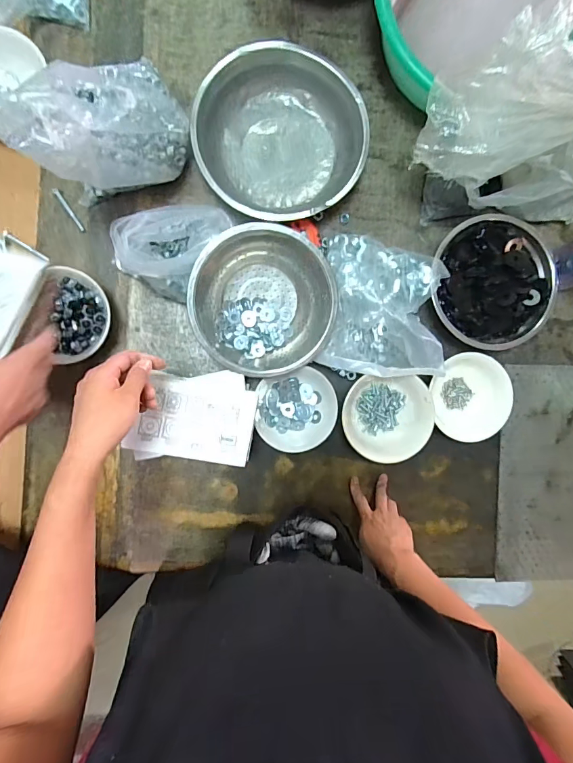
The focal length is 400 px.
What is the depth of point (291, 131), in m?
0.589
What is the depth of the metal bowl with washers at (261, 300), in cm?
59.6
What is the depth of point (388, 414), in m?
0.622
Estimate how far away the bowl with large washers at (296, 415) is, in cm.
65.1
